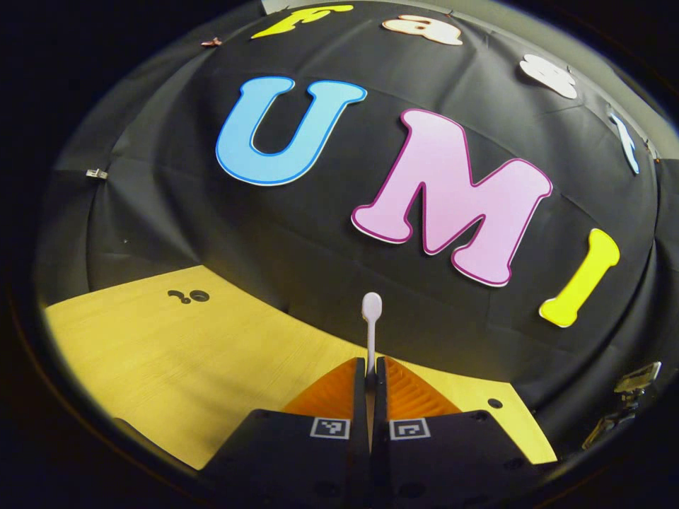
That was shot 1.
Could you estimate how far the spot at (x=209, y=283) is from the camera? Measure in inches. 22.8
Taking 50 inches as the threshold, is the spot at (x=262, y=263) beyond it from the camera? no
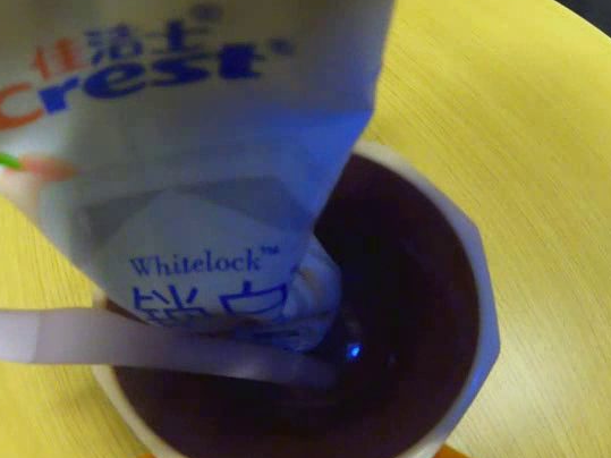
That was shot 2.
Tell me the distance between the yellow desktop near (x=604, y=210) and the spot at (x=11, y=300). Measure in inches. 15.3
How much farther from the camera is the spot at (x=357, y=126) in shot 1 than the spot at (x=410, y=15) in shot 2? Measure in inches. 4.6
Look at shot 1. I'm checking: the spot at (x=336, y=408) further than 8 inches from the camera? no
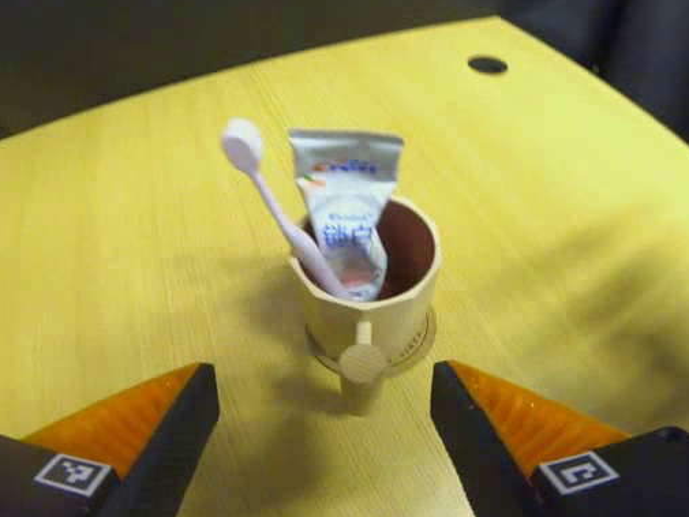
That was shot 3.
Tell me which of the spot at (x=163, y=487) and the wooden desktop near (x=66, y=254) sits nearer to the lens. spot at (x=163, y=487)
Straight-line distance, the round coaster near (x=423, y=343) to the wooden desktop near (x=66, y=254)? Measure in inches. 12.3
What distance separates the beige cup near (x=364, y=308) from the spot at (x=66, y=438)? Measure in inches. 5.3
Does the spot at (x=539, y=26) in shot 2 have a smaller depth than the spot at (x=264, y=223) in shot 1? yes
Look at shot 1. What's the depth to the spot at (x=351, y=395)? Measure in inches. 3.6
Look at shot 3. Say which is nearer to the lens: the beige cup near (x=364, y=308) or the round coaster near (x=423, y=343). beige cup
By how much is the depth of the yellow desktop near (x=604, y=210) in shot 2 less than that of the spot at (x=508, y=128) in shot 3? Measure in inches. 9.7
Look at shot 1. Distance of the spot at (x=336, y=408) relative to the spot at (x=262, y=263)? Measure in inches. 19.0
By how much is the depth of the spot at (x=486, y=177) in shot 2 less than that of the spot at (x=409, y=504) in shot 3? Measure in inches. 1.6
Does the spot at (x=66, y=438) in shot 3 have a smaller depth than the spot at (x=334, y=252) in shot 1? yes
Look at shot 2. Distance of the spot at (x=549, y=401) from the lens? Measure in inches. 5.2
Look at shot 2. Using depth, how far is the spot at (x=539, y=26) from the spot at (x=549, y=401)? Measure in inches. 14.2
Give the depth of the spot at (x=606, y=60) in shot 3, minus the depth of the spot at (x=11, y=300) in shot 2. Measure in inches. 19.3
